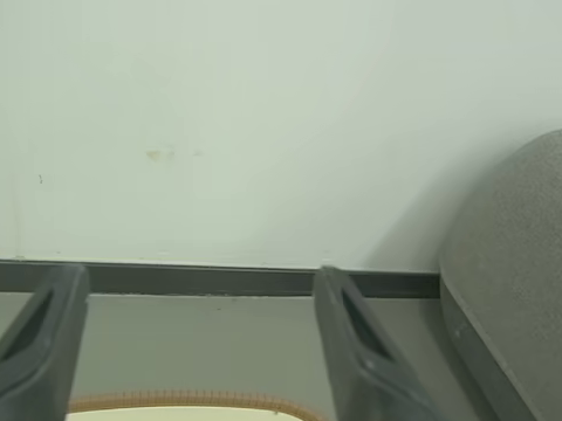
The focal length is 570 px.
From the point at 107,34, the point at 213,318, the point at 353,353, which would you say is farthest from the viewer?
the point at 213,318

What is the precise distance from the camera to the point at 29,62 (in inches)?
20.71

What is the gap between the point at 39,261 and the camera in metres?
0.654

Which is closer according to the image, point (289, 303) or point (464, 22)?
point (464, 22)

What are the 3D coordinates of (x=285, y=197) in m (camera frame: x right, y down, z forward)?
(0.005, -0.015, 0.700)

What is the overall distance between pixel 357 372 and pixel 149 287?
0.652 metres

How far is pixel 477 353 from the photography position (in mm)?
678

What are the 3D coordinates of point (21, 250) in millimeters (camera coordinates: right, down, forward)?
(-310, 48, 643)

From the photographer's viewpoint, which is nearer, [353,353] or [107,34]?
[353,353]

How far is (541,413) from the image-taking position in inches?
22.80

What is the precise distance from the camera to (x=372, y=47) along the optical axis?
2.021 feet

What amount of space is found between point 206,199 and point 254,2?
22.6 cm

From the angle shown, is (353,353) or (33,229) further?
(33,229)

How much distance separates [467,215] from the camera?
71.4cm

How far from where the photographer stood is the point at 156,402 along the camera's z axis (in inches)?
17.00

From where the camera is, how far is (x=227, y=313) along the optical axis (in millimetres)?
737

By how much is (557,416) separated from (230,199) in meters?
0.406

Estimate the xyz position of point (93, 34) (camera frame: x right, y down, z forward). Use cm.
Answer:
(-17.6, -16.6, 52.9)

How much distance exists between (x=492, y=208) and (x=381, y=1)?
0.861ft

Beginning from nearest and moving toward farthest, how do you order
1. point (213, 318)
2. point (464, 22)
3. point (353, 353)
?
point (353, 353) → point (464, 22) → point (213, 318)

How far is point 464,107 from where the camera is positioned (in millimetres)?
687

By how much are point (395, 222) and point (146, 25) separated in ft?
1.336

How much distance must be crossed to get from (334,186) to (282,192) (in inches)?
2.51
